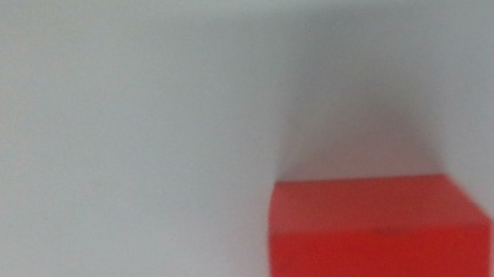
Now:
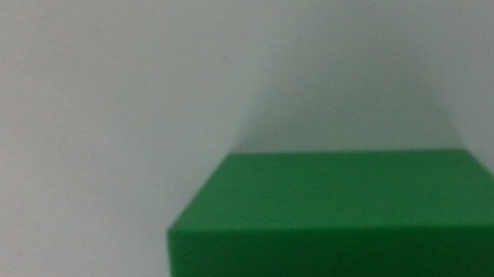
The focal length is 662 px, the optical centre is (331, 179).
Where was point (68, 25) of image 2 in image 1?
out of view
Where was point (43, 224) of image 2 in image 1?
out of view
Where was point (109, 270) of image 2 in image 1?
out of view
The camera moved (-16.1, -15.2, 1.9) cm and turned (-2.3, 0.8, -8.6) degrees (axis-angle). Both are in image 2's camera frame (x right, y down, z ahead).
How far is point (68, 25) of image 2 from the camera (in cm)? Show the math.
Match in image 1: out of view, so can't triangulate
Depth by eye ≈ 13.8 cm
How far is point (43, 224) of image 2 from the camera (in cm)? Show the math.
Match in image 1: out of view, so can't triangulate
Depth by eye ≈ 14.8 cm
